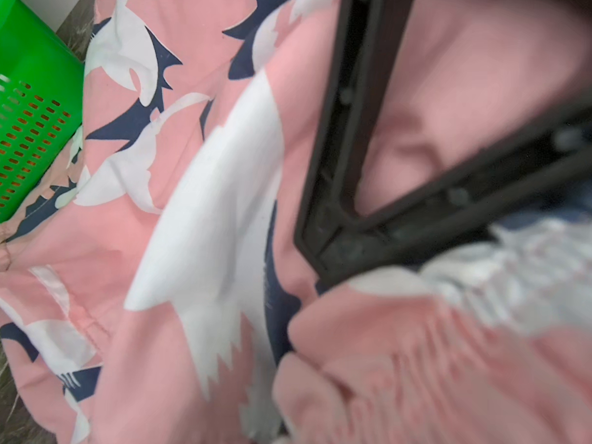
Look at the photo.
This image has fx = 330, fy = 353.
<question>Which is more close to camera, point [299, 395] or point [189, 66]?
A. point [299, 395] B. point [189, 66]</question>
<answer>A. point [299, 395]</answer>
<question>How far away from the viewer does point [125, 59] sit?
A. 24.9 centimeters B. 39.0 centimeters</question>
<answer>A. 24.9 centimeters</answer>
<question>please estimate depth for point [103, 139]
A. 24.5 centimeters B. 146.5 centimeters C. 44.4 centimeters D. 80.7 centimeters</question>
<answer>A. 24.5 centimeters</answer>
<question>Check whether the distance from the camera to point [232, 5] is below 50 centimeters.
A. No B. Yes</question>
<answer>B. Yes</answer>
